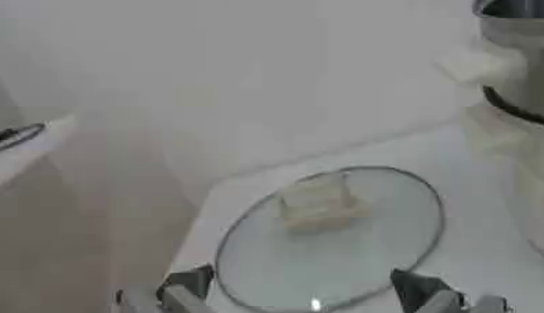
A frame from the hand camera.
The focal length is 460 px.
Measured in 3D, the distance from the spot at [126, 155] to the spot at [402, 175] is 51.2 cm.
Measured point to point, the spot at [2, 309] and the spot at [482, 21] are 125.7 cm apart.
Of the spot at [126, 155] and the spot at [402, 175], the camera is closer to the spot at [402, 175].
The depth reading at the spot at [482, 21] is 35.3 cm.
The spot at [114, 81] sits 79.8 cm from the camera.
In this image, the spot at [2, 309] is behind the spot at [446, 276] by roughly 71.2 cm.
